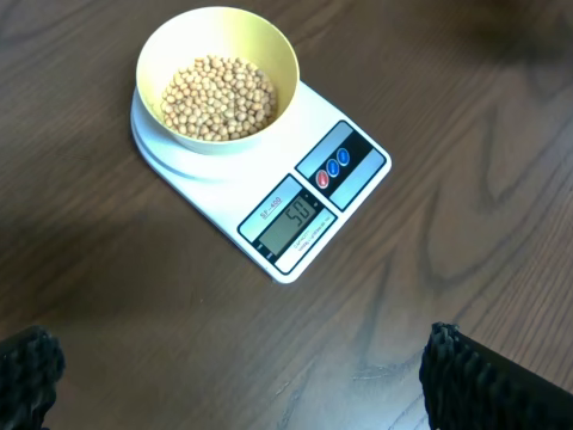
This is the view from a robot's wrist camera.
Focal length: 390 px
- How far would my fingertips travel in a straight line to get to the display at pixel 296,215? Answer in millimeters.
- Around 228 mm to the display at pixel 296,215.
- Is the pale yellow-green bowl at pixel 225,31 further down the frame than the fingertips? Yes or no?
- No.
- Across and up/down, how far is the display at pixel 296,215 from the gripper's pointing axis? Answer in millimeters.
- The in-plane displacement from the gripper axis to the display at pixel 296,215 amounts to 42 mm right and 67 mm down.
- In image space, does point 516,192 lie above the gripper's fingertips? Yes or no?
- Yes.
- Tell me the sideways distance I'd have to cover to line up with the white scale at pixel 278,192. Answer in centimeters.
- Close to 2.8 cm right.
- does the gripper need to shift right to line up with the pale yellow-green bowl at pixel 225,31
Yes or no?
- No.
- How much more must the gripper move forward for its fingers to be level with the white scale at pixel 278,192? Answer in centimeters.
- Around 22.5 cm to go.
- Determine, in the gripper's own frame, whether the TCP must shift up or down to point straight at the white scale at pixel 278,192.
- In the tool frame, pointing straight at the white scale at pixel 278,192 requires the gripper to move down.
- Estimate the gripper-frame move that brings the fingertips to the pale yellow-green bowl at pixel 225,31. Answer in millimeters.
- It's 16 mm left, 68 mm up and 278 mm forward in the gripper's frame.
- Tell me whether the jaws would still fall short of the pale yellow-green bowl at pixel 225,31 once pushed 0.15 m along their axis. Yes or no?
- Yes.
